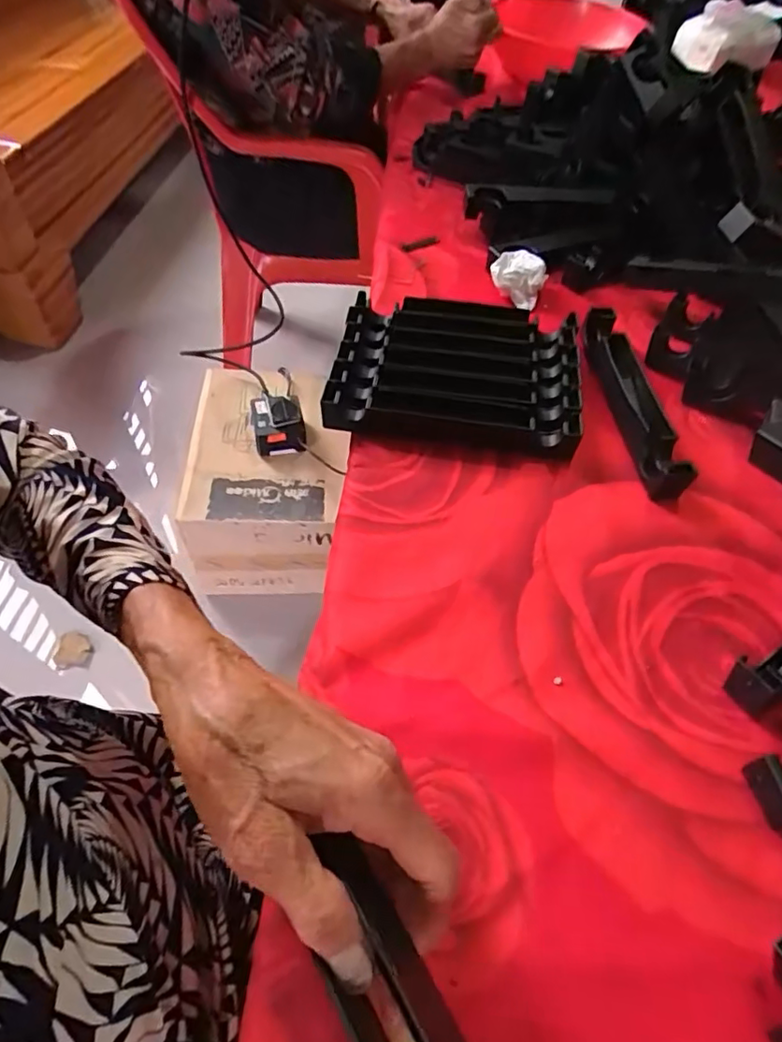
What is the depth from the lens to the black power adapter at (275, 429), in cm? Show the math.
Edge pixels: (269, 394), (269, 456)
Real span across the view ≈ 9.2 cm
Span in pixels = 456 - 394 = 62 px
Focal length ≈ 570 px
Depth = focal length * real span / span in pixels = 570 * 9.2 / 62 = 84.6 cm
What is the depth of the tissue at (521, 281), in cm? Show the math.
Edge pixels: (521, 249), (521, 310)
Real span across the view ≈ 6.1 cm
Span in pixels = 310 - 249 = 61 px
Depth = focal length * real span / span in pixels = 570 * 6.1 / 61 = 57.0 cm
